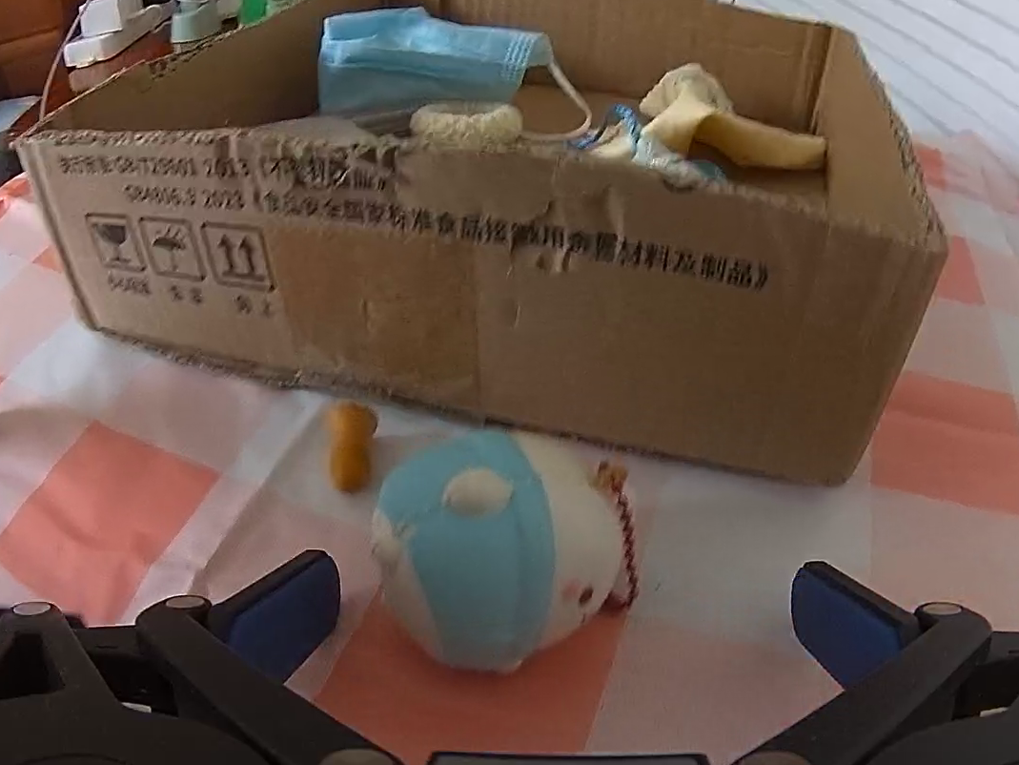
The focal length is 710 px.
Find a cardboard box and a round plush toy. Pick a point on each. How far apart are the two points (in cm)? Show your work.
Cardboard box: at (743, 326), depth ≈ 14.7 cm
Round plush toy: at (499, 542), depth ≈ 11.9 cm
Difference in the image plane ≈ 6.3 cm
Depth difference = 14.7 - 11.9 = 2.8 cm
Straight-line distance = √(difference in the image plane² + depth difference²) = √(6.3² + 2.8²) = 6.9 cm
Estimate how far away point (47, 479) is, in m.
0.165
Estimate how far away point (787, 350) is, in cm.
14.9
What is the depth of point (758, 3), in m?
0.767
